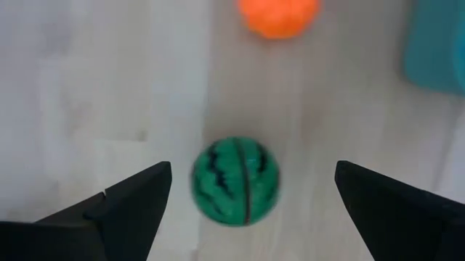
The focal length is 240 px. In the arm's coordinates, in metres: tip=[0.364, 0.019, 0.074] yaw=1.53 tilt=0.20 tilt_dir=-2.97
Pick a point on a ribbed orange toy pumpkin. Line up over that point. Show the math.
Ribbed orange toy pumpkin: pixel (278, 18)
Going straight down, the gripper lands at: (253, 155)
Offset right in the image: about 0.015 m
Offset up in the image: about 0.083 m
Image right, in the arm's axes = (cos(yaw), sin(yaw)) = (cos(1.53), sin(1.53)) = (0.041, 0.999)
Image up, in the arm's axes = (-sin(yaw), cos(yaw)) = (-0.999, 0.041)
Move = offset right * image right + offset up * image up = 0.015 * (0.041, 0.999) + 0.083 * (-0.999, 0.041) = (-0.082, 0.018) m
New position = tip + move = (0.364, 0.019) + (-0.082, 0.018) = (0.282, 0.037) m
Distance to move = sqrt((-0.082)^2 + 0.018^2) = 0.084 m
Lined up before moving (within 0.02 m)? 0.084 >= 0.02, so no
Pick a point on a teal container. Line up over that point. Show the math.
Teal container: pixel (434, 51)
Going straight down, the gripper lands at: (253, 155)
Offset right in the image: about 0.103 m
Offset up in the image: about 0.061 m
Image right, in the arm's axes = (cos(yaw), sin(yaw)) = (cos(1.53), sin(1.53)) = (0.041, 0.999)
Image up, in the arm's axes = (-sin(yaw), cos(yaw)) = (-0.999, 0.041)
Move = offset right * image right + offset up * image up = 0.103 * (0.041, 0.999) + 0.061 * (-0.999, 0.041) = (-0.057, 0.105) m
New position = tip + move = (0.364, 0.019) + (-0.057, 0.105) = (0.307, 0.124) m
Distance to move = sqrt((-0.057)^2 + 0.105^2) = 0.119 m
Lined up before moving (within 0.02 m)? 0.119 >= 0.02, so no
